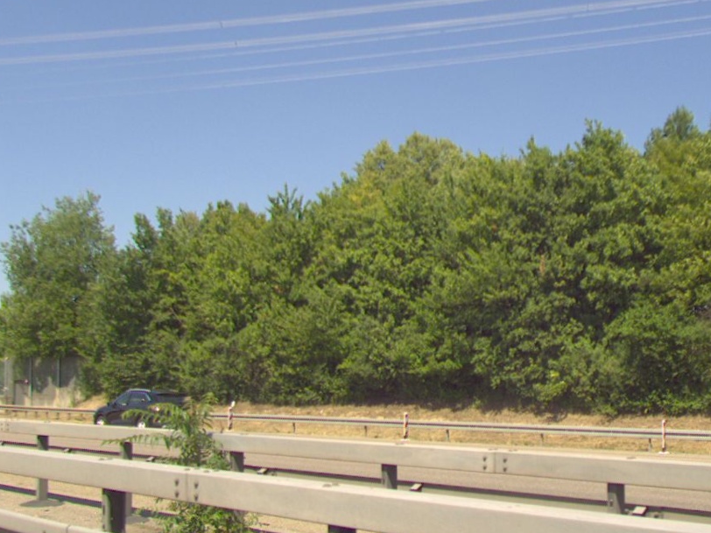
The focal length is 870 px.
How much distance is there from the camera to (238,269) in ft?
158

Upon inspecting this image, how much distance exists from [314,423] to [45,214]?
34.0 m

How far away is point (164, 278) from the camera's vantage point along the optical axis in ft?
170

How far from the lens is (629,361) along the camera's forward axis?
33371mm

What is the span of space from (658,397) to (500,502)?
23328 mm

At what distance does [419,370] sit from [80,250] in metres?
30.2

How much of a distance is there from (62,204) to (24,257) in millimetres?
4517

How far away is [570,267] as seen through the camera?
35287mm

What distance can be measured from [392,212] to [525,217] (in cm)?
756

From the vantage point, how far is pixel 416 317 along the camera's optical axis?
39933 millimetres

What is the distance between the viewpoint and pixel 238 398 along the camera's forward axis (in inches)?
1851

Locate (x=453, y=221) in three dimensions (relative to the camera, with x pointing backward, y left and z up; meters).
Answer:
(-41.35, -4.65, 2.02)

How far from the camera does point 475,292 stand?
1444 inches

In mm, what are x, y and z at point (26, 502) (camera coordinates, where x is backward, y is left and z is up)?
(-11193, 4154, -2919)

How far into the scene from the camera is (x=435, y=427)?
109 feet

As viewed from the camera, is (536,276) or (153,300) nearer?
(536,276)

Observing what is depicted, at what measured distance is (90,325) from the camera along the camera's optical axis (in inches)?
2119

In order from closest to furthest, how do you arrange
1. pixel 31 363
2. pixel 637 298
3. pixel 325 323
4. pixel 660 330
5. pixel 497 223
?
pixel 660 330 → pixel 637 298 → pixel 497 223 → pixel 325 323 → pixel 31 363

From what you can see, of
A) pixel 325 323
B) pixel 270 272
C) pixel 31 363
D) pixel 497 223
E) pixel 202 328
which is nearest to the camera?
pixel 497 223

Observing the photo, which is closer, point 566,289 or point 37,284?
point 566,289

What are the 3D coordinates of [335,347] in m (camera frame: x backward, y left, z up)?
(-42.54, 0.91, -3.82)

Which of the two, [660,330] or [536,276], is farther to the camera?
[536,276]

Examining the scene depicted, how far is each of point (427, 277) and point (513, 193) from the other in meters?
5.62
